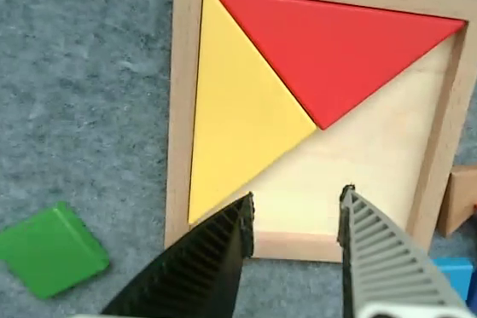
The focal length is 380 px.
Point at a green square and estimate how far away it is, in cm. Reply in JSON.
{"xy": [51, 248], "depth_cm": 16.8}
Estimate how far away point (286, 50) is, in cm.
14.9
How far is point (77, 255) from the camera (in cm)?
17.0
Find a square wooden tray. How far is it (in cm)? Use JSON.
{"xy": [184, 98], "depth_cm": 15.3}
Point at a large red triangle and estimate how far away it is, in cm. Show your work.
Location: (341, 43)
Edges: (321, 127), (338, 3)
Apparent size = sqrt((338 - 321)**2 + (127 - 3)**2) = 125 px
Actual size ~ 4.8 cm
Distance = focal length * actual size / apparent size = 380 * 4.8 / 125 = 14.6 cm
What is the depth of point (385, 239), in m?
0.101
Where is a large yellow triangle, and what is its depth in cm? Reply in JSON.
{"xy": [235, 116], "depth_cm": 15.6}
